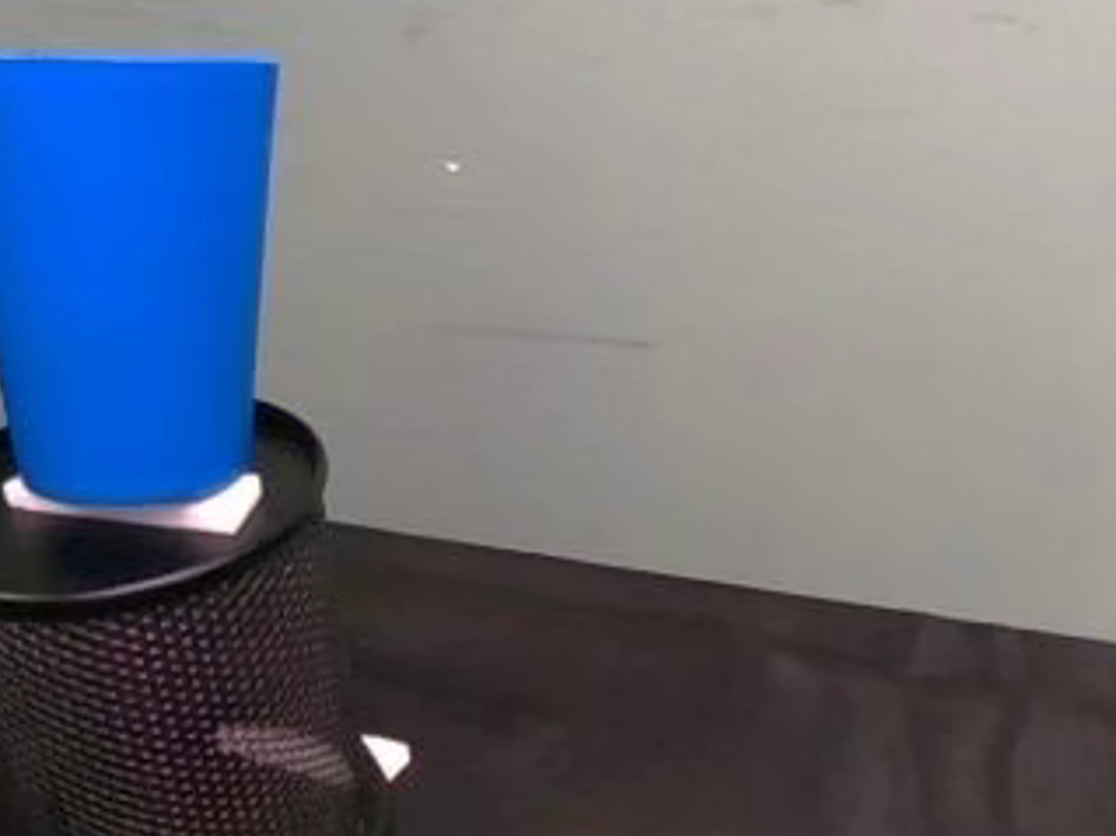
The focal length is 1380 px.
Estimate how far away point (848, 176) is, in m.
0.668
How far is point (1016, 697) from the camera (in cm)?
37.8
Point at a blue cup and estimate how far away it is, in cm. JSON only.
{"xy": [113, 176], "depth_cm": 23.2}
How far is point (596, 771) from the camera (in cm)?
35.0
